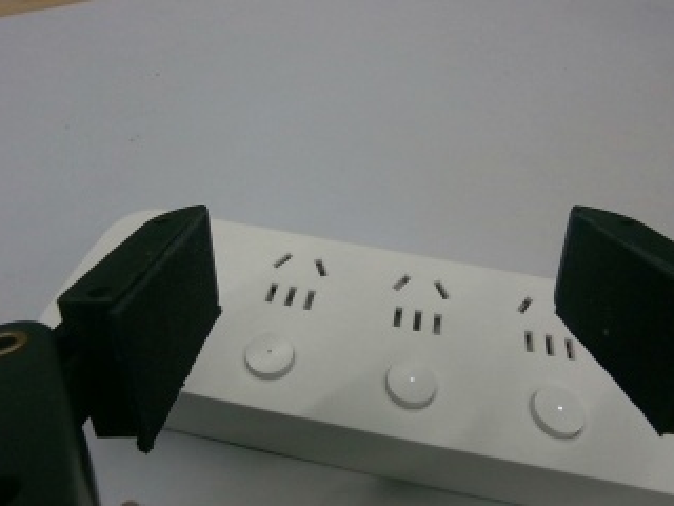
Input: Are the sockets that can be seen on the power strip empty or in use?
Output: The visible sockets are empty, with nothing plugged into them.
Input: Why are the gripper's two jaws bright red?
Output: They aren't red; they're black.
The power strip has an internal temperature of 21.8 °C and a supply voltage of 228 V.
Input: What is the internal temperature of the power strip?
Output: The internal temperature of the power strip is 21.8 °C.
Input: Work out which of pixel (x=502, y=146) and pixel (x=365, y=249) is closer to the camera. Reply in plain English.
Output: That's pixel (x=365, y=249).
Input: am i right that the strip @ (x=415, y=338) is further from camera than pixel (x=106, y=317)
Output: yes
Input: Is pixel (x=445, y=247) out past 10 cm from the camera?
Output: yes
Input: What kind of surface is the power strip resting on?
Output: It is resting on a plain, pale grey surface.
